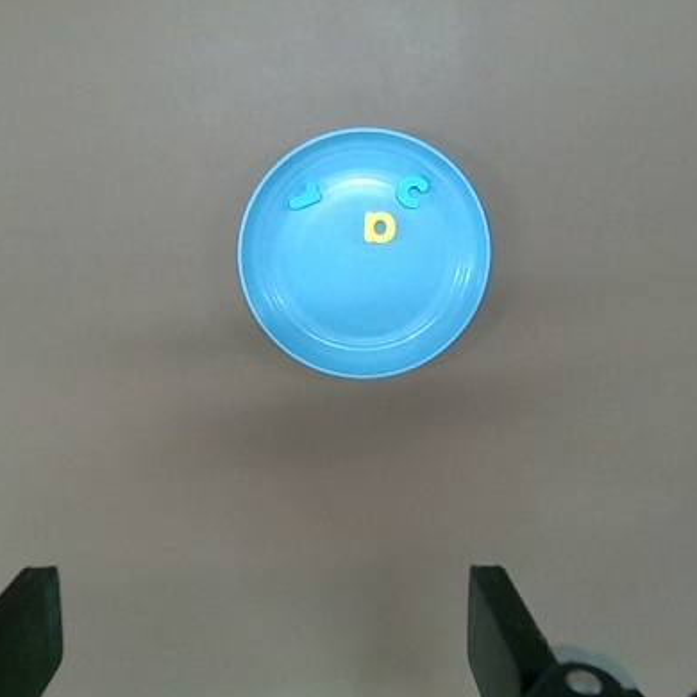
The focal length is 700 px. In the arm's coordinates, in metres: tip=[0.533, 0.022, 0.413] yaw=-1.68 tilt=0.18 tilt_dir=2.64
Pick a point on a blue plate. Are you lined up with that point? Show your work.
Blue plate: pixel (363, 240)
Where the gripper would land: (334, 265)
Error right in the picture ≈ 0.024 m
Error up in the picture ≈ 0.021 m
Picture right, in the arm's axes = (cos(yaw), sin(yaw)) = (cos(-1.68), sin(-1.68)) = (-0.109, -0.994)
Picture up, in the arm's axes = (-sin(yaw), cos(yaw)) = (0.994, -0.109)
Move = error right × picture right + error up × picture up = 0.024 × (-0.109, -0.994) + 0.021 × (0.994, -0.109) = (0.018, -0.026) m
New position = tip + move = (0.533, 0.022) + (0.018, -0.026) = (0.551, -0.004) m
Distance to move = √(0.018² + (-0.026)²) = 0.032 m
Lined up (within 0.02 m)? 0.032 ≥ 0.02, so no
